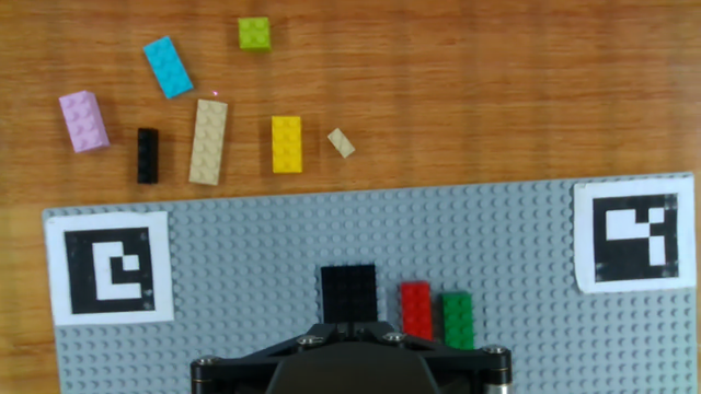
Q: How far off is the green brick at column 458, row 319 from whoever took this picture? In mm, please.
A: About 283 mm.
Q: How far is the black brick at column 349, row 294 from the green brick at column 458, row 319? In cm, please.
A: About 6.3 cm.
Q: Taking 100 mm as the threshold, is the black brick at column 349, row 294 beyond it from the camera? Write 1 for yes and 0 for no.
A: 1
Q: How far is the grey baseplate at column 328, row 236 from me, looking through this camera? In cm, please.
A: About 29.2 cm.
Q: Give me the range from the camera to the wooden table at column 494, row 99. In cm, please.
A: About 28.7 cm.
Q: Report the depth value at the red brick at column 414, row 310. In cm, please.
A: About 28.3 cm.
